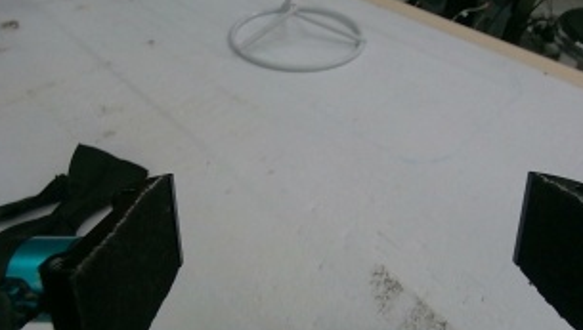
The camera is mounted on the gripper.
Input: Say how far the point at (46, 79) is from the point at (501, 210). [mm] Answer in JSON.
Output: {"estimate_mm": 377}
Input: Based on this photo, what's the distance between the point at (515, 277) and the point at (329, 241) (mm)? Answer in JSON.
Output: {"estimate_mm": 104}
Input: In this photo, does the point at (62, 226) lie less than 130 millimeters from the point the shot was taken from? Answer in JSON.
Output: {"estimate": false}
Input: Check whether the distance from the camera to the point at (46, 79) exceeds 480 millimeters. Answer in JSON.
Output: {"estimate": false}
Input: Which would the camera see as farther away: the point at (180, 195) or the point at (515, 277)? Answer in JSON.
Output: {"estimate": "point at (180, 195)"}
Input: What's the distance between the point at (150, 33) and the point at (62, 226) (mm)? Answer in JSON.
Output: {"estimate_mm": 266}
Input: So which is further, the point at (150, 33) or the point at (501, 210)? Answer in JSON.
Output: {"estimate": "point at (150, 33)"}
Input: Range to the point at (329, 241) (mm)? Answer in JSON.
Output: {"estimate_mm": 241}
